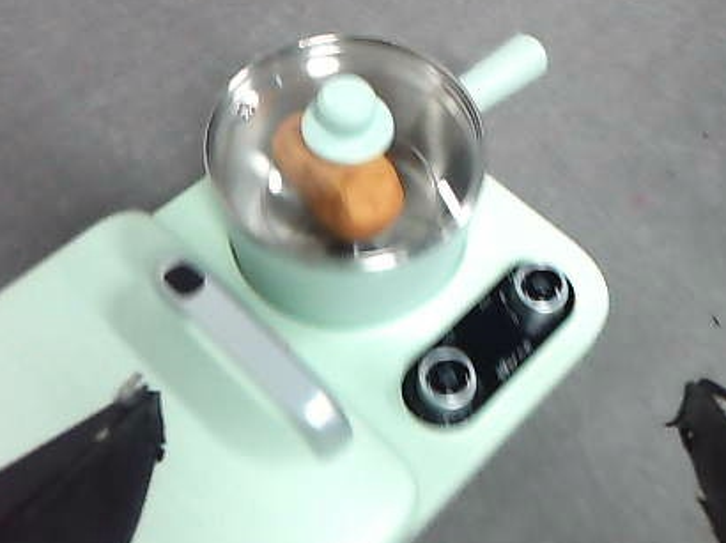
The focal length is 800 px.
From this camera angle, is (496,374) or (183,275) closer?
(183,275)

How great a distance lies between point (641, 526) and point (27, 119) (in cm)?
52.7

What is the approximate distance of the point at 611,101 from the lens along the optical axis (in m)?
0.644

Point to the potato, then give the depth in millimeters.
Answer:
(335,181), 442 millimeters

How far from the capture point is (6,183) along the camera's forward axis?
1.997ft

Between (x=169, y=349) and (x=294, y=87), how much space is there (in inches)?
6.62

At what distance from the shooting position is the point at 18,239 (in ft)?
1.925

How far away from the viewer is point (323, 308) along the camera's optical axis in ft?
1.539

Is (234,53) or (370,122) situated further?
(234,53)

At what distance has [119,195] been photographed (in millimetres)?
603

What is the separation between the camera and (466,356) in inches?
18.36

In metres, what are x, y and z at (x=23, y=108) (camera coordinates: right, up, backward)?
(-0.261, 0.127, -0.639)

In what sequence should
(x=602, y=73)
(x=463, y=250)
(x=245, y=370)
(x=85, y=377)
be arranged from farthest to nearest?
(x=602, y=73) → (x=463, y=250) → (x=85, y=377) → (x=245, y=370)

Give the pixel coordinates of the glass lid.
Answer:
[346, 142]

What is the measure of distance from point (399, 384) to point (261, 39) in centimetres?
34.2

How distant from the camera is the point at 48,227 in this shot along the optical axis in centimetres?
59.1

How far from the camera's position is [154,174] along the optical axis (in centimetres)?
61.1

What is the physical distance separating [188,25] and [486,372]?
0.399 meters

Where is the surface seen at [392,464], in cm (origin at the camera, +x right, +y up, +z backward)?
(1.6, -10.0, -42.7)
